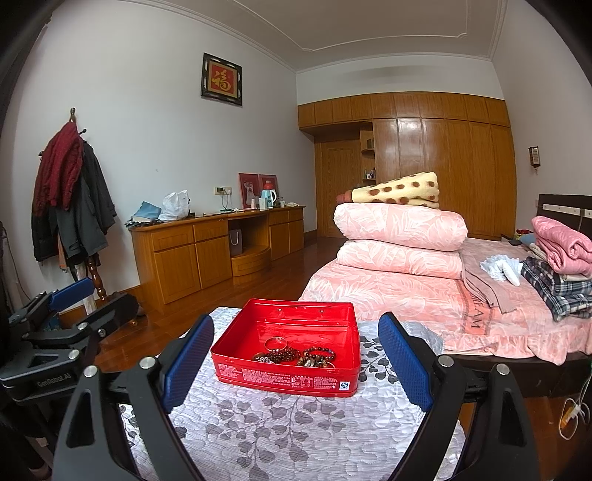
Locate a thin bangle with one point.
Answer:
(276, 343)

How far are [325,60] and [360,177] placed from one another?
7.615ft

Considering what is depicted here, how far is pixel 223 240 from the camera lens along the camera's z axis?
1.979 metres

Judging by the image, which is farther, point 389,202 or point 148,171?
point 148,171

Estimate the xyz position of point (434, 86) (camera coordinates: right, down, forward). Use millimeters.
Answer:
(2149, -2570, 2335)

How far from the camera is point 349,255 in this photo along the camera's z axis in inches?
43.18

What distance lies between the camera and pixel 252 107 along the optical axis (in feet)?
8.734

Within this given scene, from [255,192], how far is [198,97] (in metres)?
1.474

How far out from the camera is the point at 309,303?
0.531 m

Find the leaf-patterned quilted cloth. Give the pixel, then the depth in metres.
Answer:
[296, 425], 0.261 metres

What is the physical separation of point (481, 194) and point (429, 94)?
170.5 cm

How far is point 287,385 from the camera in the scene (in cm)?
32.0

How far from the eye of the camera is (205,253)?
5.970 ft

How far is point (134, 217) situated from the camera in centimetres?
138.4

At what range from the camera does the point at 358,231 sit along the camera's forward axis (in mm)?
1050

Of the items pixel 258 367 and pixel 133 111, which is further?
pixel 133 111

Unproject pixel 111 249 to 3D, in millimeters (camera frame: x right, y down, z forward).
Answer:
(-1536, -24, 1439)

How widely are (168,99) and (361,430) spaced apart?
8.631ft

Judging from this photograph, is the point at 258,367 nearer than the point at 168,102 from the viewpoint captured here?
Yes
